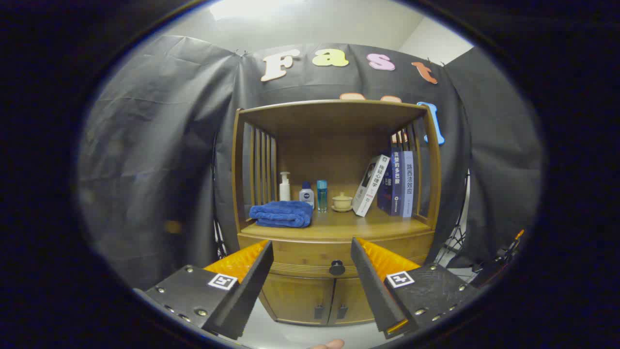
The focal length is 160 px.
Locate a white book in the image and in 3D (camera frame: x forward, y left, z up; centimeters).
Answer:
(370, 185), at (51.8, -19.7, -1.7)

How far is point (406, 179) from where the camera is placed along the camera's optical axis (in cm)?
45.8

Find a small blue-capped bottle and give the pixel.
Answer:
[306, 195]

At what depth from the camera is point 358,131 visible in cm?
60.8

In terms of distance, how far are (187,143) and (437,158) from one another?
0.94 m

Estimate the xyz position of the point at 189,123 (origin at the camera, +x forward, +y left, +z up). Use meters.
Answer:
(0.521, 0.577, 0.308)

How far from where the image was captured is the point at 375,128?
565mm

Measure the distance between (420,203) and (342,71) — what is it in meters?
0.89

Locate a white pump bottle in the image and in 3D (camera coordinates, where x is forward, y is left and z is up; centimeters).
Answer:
[284, 186], at (64.9, 11.8, -2.8)

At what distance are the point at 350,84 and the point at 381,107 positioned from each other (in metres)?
0.52

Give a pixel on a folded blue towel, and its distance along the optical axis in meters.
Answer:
(282,214), 0.426 meters

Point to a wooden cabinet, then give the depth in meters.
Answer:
[334, 214], 0.579 meters

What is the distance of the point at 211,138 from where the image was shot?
686mm

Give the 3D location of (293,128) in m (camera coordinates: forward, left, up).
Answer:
(0.573, 0.075, 0.229)

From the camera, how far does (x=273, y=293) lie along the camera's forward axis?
360 mm

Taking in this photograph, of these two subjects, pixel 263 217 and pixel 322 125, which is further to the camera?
pixel 322 125

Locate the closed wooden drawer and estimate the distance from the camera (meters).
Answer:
[295,254], 0.351 meters

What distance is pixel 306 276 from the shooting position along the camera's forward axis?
34.7 centimetres

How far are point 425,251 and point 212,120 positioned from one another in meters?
1.08

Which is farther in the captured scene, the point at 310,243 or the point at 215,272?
the point at 310,243

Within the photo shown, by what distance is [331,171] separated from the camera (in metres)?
0.71

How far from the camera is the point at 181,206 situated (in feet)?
1.78

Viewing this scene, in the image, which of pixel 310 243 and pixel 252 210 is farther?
pixel 252 210
